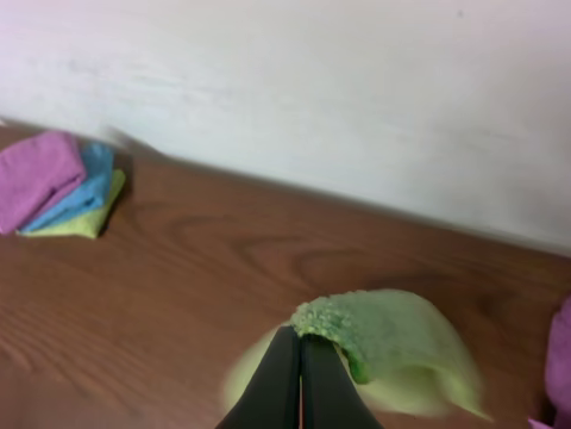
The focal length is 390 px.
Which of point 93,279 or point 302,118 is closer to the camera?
point 302,118

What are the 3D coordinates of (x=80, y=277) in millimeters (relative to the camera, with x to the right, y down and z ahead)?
(-305, 93, 581)

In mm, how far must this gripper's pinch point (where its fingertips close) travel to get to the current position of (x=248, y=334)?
426

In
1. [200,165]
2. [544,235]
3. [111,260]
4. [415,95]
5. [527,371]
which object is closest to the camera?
[415,95]

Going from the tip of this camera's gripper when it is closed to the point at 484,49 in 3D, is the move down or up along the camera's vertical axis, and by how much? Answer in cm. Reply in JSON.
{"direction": "up", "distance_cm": 17.7}

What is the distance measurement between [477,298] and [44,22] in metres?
0.679

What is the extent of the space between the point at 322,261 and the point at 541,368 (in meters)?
0.284

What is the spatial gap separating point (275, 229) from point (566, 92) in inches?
14.81

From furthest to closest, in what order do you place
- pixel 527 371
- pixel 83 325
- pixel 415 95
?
pixel 83 325 → pixel 527 371 → pixel 415 95

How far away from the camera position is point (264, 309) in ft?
1.684

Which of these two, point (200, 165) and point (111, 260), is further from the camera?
point (200, 165)

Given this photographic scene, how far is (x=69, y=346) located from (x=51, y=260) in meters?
0.146

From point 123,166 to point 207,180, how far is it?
163mm

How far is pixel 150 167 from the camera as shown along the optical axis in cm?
66.2

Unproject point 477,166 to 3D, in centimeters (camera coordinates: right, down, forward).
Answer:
(22.4, -5.6, 44.2)

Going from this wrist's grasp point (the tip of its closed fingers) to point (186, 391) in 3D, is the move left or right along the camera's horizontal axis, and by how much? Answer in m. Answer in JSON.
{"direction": "left", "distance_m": 0.125}

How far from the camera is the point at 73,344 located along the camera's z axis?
20.92 inches

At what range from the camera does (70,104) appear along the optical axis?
2.277 ft

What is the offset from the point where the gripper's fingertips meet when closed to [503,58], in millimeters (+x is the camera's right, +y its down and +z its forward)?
(188, -170, 233)

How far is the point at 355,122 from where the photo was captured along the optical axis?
45.9cm

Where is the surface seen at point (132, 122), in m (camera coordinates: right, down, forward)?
(-0.259, -0.157, 0.661)

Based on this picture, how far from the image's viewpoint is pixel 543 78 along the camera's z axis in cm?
32.7

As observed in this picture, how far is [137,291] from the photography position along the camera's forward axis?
0.554m

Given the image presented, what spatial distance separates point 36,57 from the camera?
60.9cm

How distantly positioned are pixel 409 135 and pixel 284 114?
0.159m

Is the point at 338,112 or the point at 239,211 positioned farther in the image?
the point at 239,211

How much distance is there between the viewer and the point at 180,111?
0.580 m
